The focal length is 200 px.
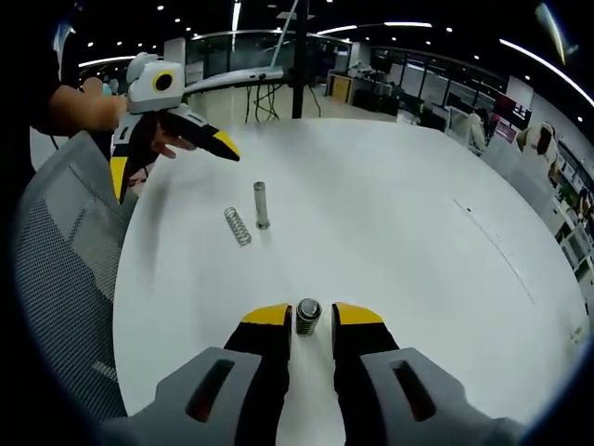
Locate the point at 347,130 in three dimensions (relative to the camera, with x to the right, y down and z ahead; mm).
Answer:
(123, -258, 521)

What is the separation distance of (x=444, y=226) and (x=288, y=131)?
1.372 feet

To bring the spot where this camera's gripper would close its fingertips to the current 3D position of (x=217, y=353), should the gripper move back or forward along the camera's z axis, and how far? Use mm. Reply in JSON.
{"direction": "back", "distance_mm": 70}

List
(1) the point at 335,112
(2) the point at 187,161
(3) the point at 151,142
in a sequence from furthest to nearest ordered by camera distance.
(1) the point at 335,112
(2) the point at 187,161
(3) the point at 151,142

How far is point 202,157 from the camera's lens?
35.2 cm

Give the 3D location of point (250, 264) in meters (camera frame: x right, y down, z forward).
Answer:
(-0.056, 0.046, 0.190)

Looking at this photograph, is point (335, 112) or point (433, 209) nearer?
point (433, 209)

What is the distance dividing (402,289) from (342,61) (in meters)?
6.11

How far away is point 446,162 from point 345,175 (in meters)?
0.40

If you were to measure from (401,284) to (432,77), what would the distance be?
592.6 cm

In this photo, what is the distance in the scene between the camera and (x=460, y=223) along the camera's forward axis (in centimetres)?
26.6

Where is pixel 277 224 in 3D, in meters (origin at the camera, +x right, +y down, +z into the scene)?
(-0.032, 0.006, 0.234)

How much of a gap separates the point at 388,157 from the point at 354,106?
5.01 m

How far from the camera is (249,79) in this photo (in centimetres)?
35.7

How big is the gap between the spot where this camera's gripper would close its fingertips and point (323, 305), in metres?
0.04

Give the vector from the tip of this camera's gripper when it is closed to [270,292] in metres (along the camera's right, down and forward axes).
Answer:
(-0.036, 0.005, 0.045)

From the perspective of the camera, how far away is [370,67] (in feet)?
12.54

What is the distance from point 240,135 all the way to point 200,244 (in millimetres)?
341

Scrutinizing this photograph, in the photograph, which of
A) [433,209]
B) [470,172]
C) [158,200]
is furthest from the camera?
[470,172]

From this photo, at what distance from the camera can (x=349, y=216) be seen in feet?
0.83

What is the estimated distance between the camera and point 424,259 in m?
0.21

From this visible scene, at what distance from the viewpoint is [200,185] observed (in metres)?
0.28

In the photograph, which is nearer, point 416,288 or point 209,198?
point 416,288

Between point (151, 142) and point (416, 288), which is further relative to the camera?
point (151, 142)

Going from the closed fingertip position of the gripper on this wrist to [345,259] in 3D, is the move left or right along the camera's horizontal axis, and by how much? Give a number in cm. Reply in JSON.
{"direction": "right", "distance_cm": 3.9}

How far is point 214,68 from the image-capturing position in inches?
137.06

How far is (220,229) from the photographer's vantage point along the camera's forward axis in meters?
0.22
